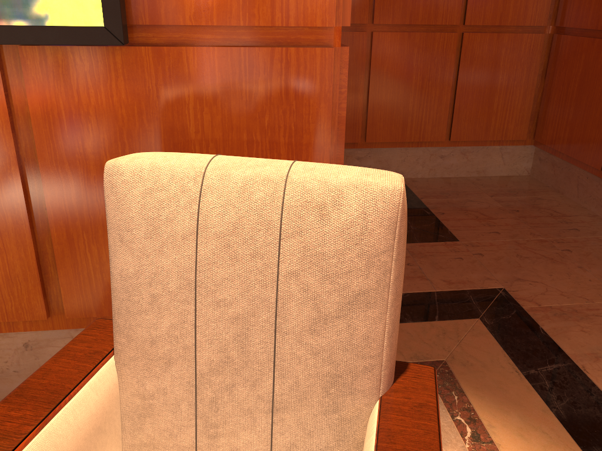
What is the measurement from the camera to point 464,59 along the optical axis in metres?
3.58

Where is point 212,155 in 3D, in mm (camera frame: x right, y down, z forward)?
(-162, -90, 952)

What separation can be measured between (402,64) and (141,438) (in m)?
3.06

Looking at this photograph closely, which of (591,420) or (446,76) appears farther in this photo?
(446,76)

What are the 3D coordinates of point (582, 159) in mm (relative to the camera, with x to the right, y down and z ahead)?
(1804, -290, 3340)

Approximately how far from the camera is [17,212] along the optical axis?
53.6 inches

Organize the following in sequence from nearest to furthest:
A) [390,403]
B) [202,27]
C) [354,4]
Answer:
[390,403], [202,27], [354,4]

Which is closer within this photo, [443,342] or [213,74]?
[213,74]

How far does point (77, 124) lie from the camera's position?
1299 millimetres

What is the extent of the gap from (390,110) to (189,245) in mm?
2960

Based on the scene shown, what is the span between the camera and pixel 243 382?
93 cm

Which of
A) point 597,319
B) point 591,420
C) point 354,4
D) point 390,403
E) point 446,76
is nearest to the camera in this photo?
point 390,403

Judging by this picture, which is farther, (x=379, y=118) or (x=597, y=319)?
(x=379, y=118)

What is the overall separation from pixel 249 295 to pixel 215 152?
58 centimetres

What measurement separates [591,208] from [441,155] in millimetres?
1048

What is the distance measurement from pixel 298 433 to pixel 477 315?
1.48m

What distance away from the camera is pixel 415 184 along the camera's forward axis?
3771 mm

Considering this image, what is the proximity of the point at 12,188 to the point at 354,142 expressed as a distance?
2.67 metres

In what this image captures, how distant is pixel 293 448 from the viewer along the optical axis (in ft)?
3.10

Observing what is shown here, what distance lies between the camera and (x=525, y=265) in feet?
8.64

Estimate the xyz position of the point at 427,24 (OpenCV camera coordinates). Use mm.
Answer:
(845, -1205, 3489)

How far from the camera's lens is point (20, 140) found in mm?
1314

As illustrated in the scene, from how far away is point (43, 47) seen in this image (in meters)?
1.22
